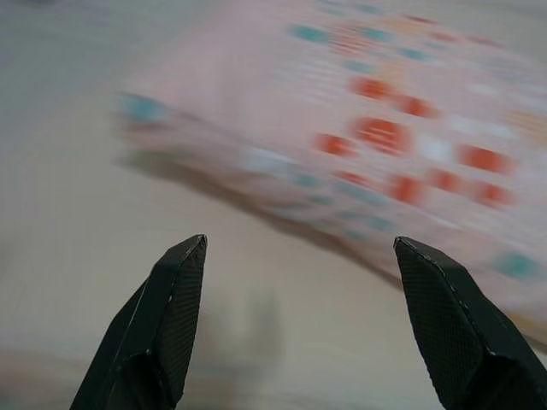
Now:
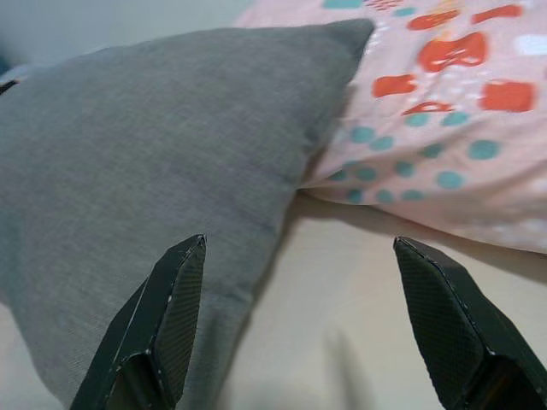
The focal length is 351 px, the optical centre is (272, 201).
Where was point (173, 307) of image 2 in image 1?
on the gripper
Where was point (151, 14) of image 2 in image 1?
out of view
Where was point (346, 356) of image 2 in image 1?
[264, 333]
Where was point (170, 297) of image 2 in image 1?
on the gripper
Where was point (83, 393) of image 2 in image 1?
on the gripper
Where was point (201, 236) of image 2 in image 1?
on the gripper
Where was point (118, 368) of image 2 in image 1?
on the gripper
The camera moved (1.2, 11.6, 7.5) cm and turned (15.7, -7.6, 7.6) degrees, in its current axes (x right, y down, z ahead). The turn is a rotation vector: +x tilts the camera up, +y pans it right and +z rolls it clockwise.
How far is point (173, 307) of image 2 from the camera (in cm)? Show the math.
Match in image 1: it moves with the camera, so can't triangulate
Depth ≈ 7.9 cm
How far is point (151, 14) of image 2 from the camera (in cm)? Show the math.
Match in image 1: out of view, so can't triangulate
Depth ≈ 85.4 cm
